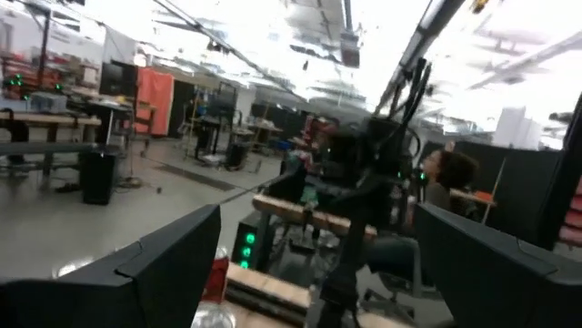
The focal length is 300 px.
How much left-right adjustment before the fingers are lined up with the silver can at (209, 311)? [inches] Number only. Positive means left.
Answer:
3.7
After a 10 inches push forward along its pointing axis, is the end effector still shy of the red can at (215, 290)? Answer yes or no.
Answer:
No.
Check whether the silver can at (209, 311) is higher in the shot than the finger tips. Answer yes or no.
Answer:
No.
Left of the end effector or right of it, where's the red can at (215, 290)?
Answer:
left
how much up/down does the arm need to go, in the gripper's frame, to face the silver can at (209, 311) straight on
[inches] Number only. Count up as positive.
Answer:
-7.1
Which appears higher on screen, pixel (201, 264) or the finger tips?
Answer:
The finger tips.
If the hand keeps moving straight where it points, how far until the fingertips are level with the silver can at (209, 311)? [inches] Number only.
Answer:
5.1
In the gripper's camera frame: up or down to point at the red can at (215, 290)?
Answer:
down
